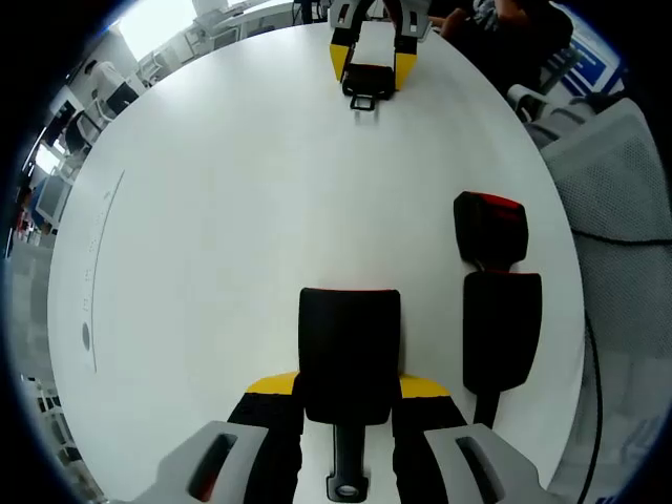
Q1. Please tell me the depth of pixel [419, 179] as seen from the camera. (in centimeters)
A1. about 15.2 centimeters

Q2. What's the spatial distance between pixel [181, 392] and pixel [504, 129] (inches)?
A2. about 16.1 inches

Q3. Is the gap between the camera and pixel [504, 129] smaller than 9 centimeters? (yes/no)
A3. no

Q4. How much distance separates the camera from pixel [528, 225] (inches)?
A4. about 5.6 inches

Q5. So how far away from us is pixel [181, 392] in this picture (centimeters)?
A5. about 12.3 centimeters

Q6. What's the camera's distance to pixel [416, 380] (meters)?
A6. about 0.090 meters

